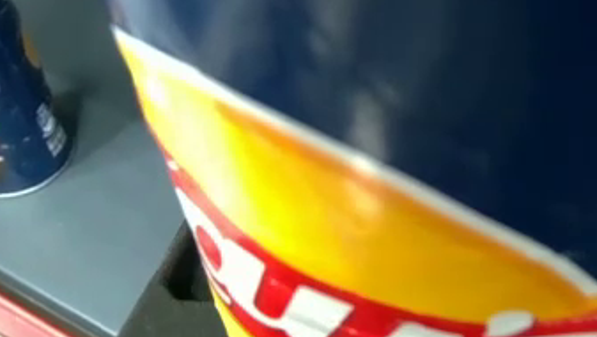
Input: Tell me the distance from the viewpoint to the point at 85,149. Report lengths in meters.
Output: ~0.401 m
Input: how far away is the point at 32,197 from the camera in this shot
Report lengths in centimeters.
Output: ~37.7 cm
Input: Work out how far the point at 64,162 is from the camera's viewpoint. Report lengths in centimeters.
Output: ~38.8 cm
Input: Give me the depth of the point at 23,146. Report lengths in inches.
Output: ~13.5 in
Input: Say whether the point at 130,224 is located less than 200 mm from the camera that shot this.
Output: nope
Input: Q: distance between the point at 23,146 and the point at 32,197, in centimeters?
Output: ~4.6 cm
